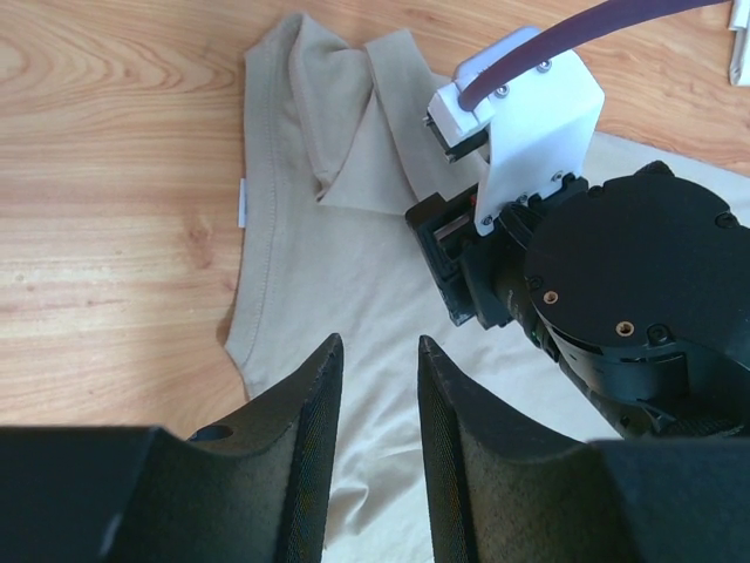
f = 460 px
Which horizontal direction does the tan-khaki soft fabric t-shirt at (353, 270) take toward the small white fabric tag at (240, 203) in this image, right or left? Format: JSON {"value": "left"}
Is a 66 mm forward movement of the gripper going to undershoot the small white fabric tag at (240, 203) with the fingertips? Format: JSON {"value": true}
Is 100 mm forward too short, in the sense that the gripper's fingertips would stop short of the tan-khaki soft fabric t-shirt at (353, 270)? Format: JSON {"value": true}
